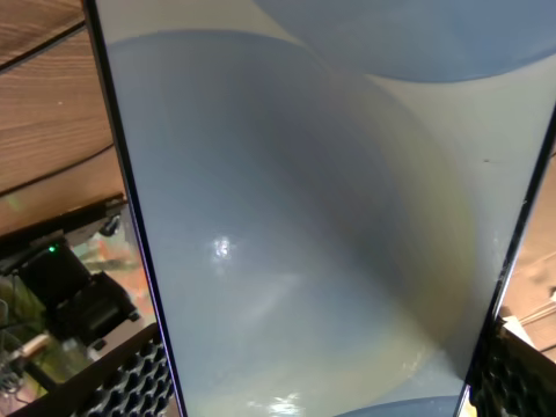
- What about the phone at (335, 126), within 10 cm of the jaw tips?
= yes
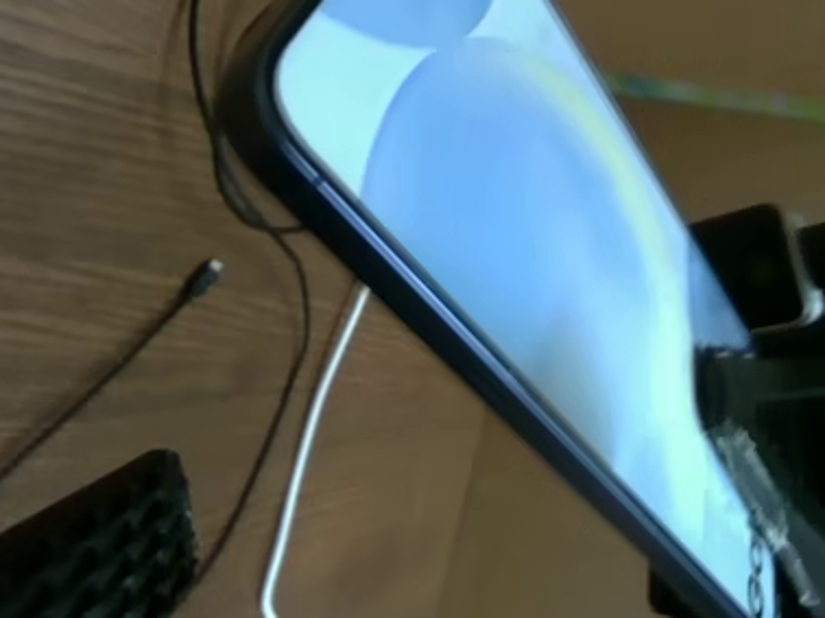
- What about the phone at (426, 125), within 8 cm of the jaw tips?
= yes
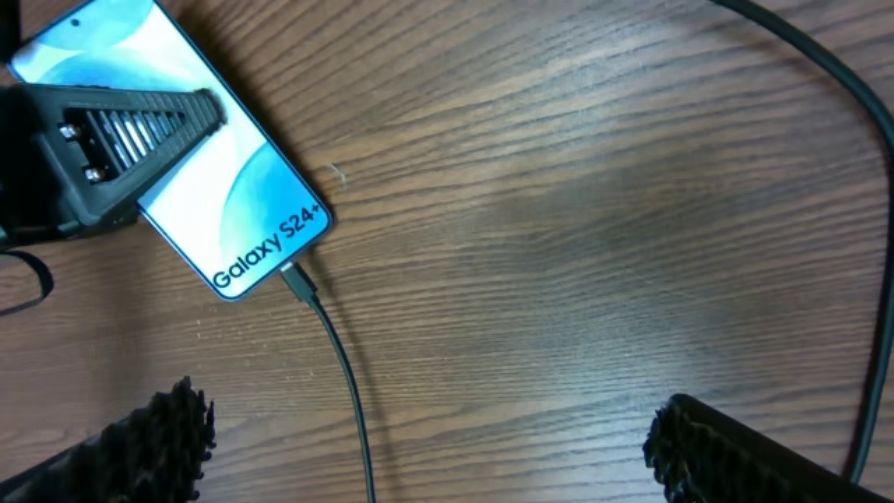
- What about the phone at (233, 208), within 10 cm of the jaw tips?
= no
